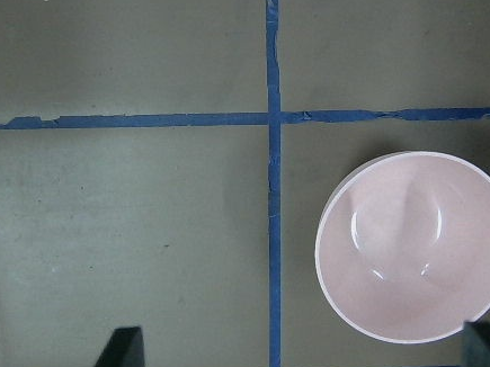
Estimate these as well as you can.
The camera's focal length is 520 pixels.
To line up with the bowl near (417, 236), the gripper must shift right.
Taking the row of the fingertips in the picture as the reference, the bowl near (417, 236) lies above it.
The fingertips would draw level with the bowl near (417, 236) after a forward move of 0.28 m.
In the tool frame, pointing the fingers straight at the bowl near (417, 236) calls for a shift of 0.12 m to the right and 0.04 m down.
